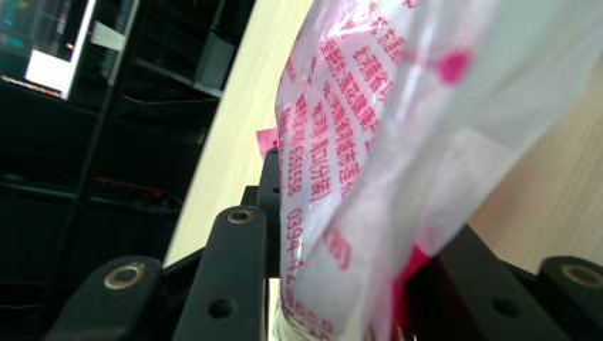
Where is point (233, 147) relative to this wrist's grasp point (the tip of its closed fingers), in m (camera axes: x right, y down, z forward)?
(-0.097, -0.037, 0.290)

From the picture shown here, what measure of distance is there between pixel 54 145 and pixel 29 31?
1.630 ft

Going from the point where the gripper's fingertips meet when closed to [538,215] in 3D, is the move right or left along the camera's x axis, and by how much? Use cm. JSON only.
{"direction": "right", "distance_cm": 9.2}

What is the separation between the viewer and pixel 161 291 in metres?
0.06

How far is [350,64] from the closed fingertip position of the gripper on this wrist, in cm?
4.4

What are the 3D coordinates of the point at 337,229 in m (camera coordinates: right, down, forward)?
(0.008, 0.013, 0.066)

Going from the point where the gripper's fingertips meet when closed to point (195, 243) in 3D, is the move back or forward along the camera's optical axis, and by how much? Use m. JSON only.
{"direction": "forward", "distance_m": 0.326}

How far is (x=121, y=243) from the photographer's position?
1392 mm

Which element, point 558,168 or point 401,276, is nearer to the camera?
point 401,276

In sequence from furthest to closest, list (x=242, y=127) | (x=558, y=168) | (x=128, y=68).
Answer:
(x=128, y=68)
(x=242, y=127)
(x=558, y=168)

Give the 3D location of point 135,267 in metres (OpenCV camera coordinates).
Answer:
(-0.033, 0.020, 0.062)

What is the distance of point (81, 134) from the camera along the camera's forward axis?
1486mm

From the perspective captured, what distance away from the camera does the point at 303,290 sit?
0.07 meters

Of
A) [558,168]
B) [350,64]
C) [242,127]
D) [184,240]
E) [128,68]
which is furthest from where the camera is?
[128,68]

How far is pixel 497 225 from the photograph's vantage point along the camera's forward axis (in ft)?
0.47

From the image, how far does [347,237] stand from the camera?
6.4 centimetres

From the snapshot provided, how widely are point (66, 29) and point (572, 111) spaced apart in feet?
5.91

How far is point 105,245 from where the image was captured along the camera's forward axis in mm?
1363

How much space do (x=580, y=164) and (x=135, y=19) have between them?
4.289ft

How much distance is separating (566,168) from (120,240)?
1597 mm

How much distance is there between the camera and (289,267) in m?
0.07

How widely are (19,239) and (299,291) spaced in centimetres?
171.2

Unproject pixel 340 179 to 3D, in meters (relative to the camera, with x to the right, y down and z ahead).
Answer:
(0.010, 0.002, 0.074)

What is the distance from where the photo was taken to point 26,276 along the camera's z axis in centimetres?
132.3

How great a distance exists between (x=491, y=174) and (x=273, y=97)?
0.30 meters

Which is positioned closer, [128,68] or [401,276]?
[401,276]
